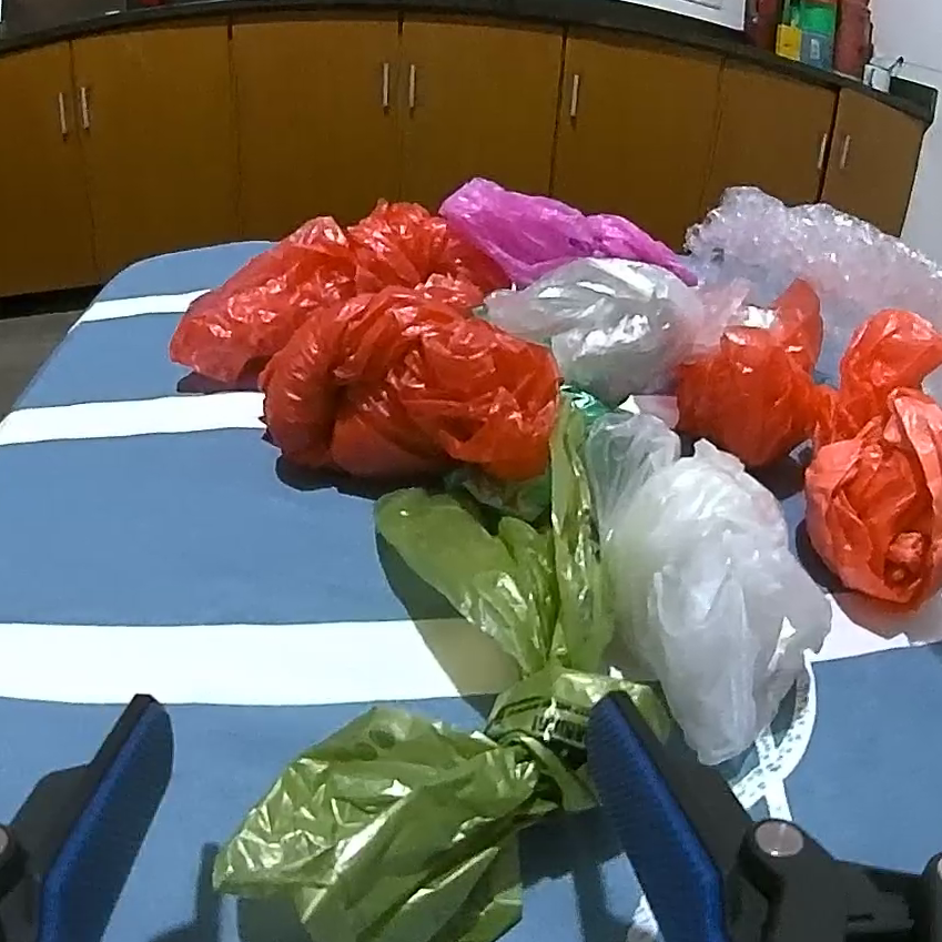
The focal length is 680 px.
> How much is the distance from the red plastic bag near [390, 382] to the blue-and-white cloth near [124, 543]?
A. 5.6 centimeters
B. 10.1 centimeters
B
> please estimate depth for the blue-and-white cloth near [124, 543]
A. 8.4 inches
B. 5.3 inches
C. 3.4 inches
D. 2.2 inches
A
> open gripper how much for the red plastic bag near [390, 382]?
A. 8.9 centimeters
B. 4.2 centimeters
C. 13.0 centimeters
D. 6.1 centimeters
D
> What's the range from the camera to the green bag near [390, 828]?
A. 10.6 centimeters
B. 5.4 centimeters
A
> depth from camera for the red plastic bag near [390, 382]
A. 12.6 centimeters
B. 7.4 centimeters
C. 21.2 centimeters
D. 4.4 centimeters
C
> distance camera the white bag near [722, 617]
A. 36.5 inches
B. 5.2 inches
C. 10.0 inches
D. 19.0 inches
B
